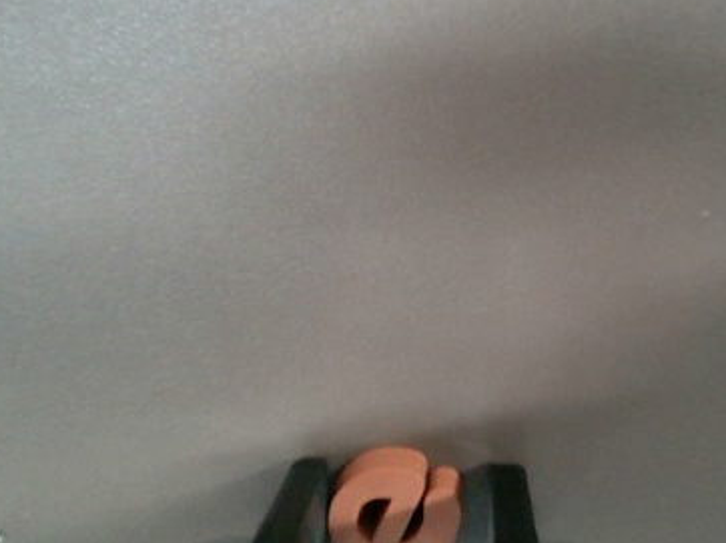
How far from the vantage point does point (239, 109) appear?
0.463 feet

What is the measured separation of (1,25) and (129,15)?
0.077 feet

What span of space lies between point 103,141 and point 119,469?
0.067 m

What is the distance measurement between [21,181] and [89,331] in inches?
1.23

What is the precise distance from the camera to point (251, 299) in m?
0.152

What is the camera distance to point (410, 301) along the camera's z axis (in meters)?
0.147

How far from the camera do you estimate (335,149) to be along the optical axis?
0.141 meters

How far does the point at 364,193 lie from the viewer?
14.2cm

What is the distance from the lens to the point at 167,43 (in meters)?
0.140

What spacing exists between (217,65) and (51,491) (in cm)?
9.6

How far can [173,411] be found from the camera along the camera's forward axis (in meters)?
0.162

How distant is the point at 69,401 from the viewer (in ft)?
0.539

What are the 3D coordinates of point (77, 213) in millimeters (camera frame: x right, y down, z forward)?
(-53, -11, 152)

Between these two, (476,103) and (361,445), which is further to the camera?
(361,445)

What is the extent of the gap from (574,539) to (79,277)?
0.111 meters

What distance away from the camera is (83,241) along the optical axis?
0.503ft

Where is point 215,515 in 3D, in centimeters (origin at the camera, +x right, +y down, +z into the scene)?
(-3.0, 5.0, 16.8)

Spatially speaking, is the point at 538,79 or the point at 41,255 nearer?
the point at 538,79

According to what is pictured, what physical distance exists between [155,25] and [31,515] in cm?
10.6

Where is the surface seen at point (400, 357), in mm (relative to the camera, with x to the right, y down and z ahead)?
(7, 16, 151)
